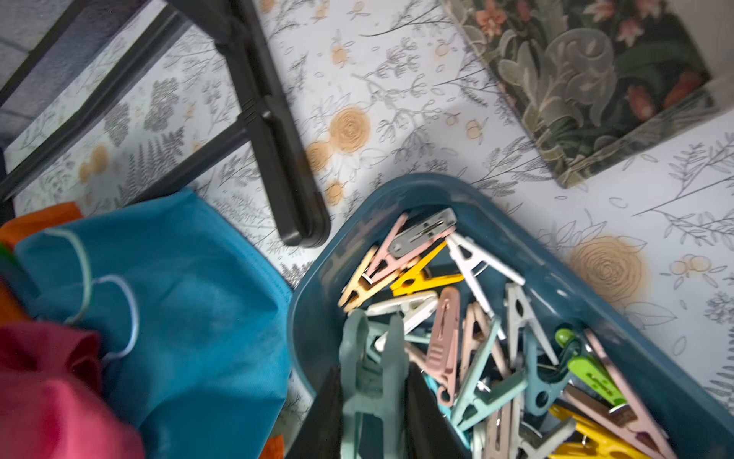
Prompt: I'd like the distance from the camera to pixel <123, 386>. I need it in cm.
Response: 18.0

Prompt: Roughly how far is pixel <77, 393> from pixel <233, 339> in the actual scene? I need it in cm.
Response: 9.0

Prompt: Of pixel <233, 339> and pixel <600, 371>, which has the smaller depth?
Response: pixel <600, 371>

